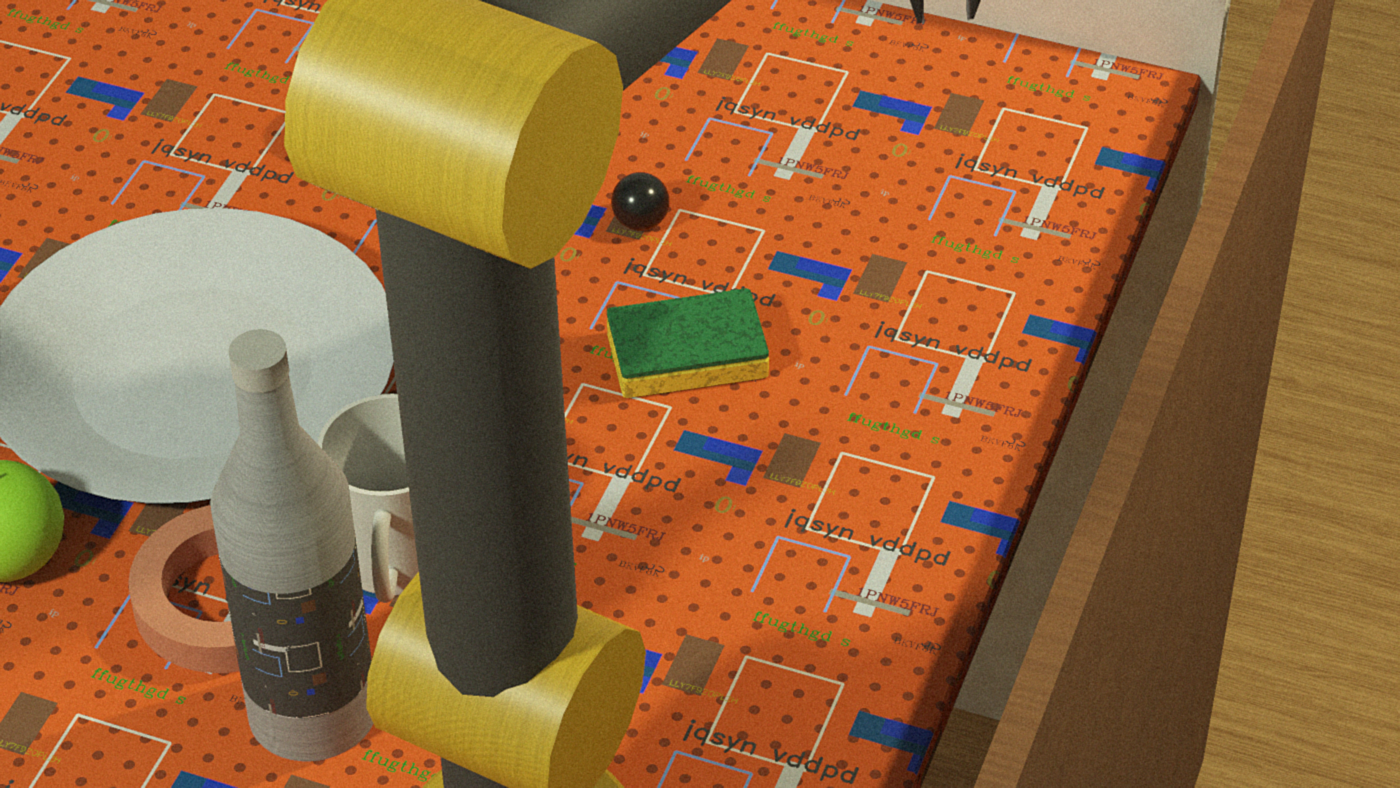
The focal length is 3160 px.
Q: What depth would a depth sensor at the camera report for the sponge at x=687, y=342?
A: From the viewpoint of this photo, the sponge at x=687, y=342 is 204 cm away.
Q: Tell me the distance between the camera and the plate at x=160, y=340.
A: Looking through the camera, the plate at x=160, y=340 is about 207 cm away.
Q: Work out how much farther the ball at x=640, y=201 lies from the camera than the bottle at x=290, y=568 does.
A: Subtracting the depth of the bottle at x=290, y=568 from that of the ball at x=640, y=201 gives 41 cm.
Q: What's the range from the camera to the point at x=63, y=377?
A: The distance from the camera to the point at x=63, y=377 is 205 cm.
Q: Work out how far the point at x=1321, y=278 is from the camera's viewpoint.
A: The point at x=1321, y=278 lies at roughly 324 cm from the camera.
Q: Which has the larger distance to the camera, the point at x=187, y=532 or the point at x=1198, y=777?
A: Between the point at x=187, y=532 and the point at x=1198, y=777, the more distant from the lens is the point at x=1198, y=777.
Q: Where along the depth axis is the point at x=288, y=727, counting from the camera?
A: In this image, the depth of the point at x=288, y=727 is roughly 182 cm.
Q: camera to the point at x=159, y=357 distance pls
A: The image puts the point at x=159, y=357 at a depth of 206 cm.
